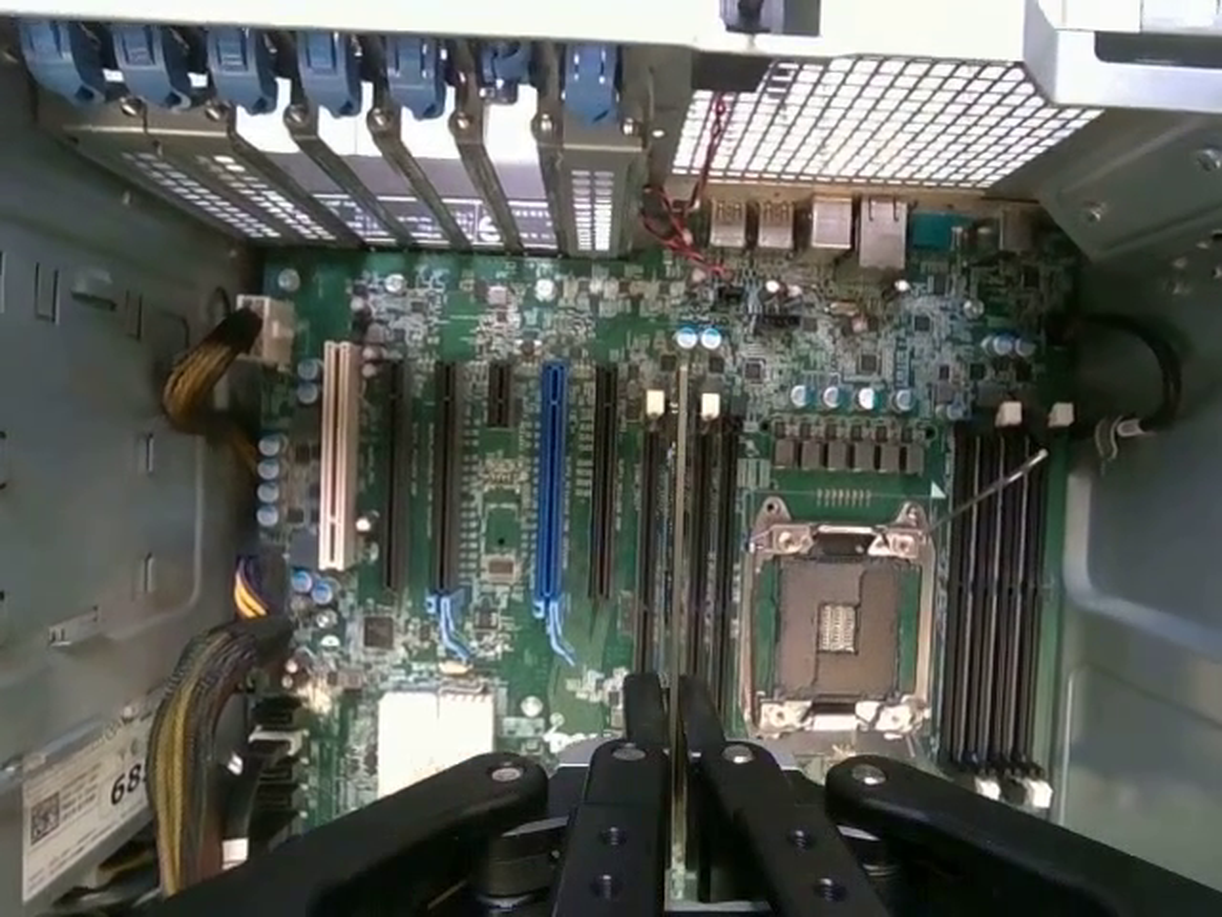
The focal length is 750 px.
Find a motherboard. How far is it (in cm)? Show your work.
Location: (548, 478)
Edge pixels: (259, 539), (970, 492)
Size in pixels = √((970 − 259)² + (539 − 492)²) = 713 px
Real size ≈ 28.1 cm
Distance = focal length × real size / size in pixels = 750 × 28.1 / 713 = 29.6 cm
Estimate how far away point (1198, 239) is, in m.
0.212
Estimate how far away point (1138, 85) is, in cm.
16.2
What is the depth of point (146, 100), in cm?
18.0
